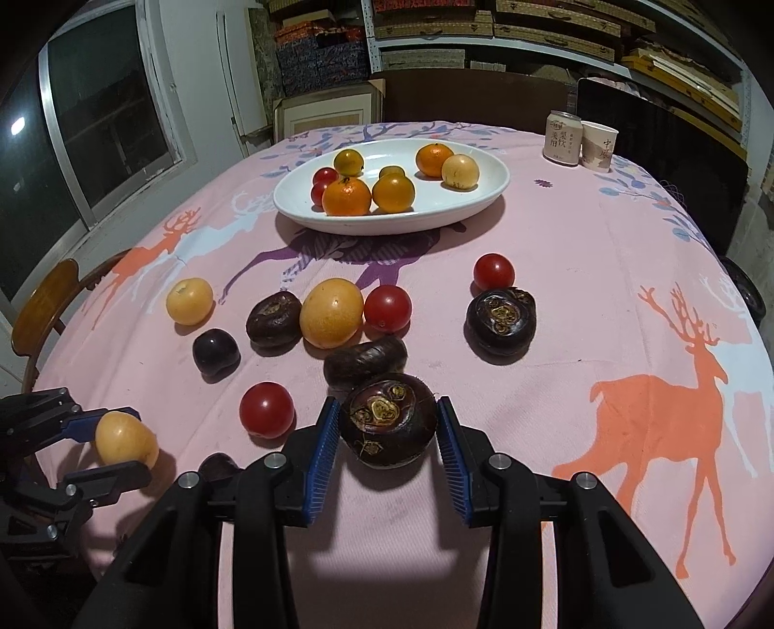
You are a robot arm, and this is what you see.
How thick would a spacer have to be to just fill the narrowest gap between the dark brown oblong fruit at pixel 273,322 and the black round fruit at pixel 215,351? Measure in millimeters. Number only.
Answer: 11
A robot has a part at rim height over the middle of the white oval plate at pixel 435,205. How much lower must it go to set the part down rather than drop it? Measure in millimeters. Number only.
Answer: 31
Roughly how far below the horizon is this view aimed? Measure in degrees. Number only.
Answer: 46
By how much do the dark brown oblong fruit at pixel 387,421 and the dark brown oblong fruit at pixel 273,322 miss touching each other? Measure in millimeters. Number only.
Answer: 77
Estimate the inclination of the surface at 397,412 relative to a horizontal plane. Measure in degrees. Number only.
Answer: 8
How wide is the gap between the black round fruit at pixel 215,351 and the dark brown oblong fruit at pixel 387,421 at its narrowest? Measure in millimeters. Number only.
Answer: 102
